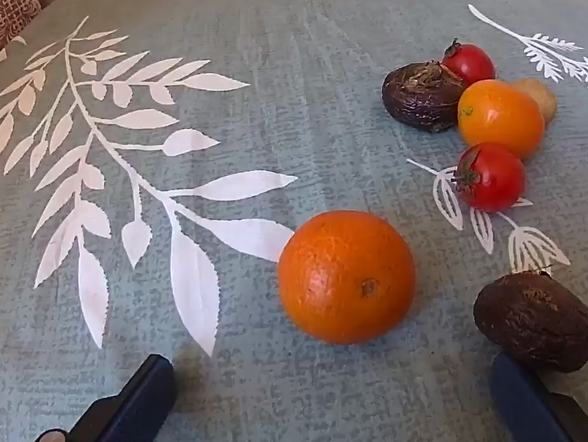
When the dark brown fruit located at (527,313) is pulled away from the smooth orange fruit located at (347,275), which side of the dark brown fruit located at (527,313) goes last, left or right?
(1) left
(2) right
(1)
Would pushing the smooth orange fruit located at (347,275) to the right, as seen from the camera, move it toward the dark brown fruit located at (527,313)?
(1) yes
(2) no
(1)
